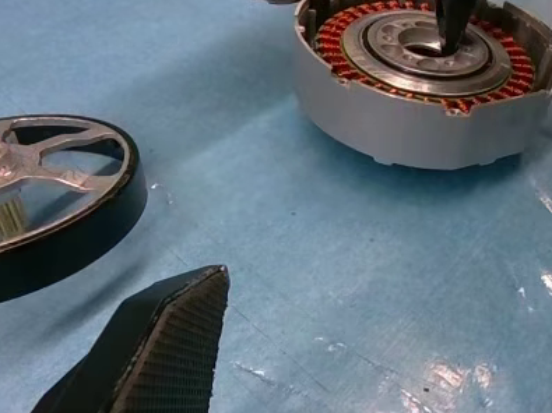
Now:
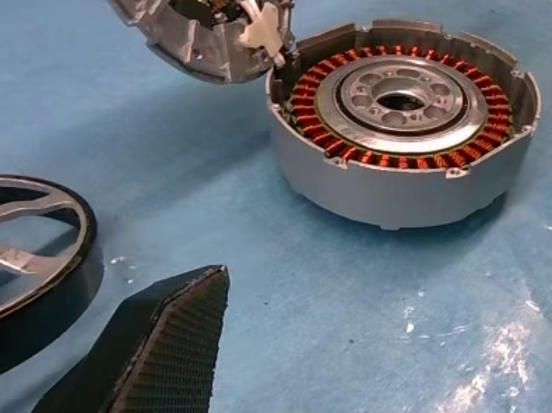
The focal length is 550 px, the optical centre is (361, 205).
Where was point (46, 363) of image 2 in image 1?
[107, 271]
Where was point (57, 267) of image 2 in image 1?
[110, 183]
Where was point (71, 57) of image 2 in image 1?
[90, 10]
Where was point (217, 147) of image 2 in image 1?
[236, 82]
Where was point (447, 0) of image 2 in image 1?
out of view
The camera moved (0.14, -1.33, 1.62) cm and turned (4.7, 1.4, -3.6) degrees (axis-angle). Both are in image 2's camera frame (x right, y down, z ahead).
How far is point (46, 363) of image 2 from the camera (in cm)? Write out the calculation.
Match in image 1: (107, 271)
Lens distortion: too large to triangulate
Estimated depth ≈ 13.9 cm
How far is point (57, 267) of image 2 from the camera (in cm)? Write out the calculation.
Match in image 1: (110, 183)
Lens distortion: small
Without the rotation = (110, 183) rotated by (-4.7, -1.4, 3.6) degrees = (94, 212)
Parallax in y = 212 - 267 = -55 px
Pixels from centre = 212 - 205 = 7 px
Depth = (focal length × move down - pixels from centre × move ahead) / parallax = (550 × (-1.33) - 7 × 1.62) / (-55) = (-731.5 - 11.34) / (-55) = -742.84 / (-55) = 13.5 cm
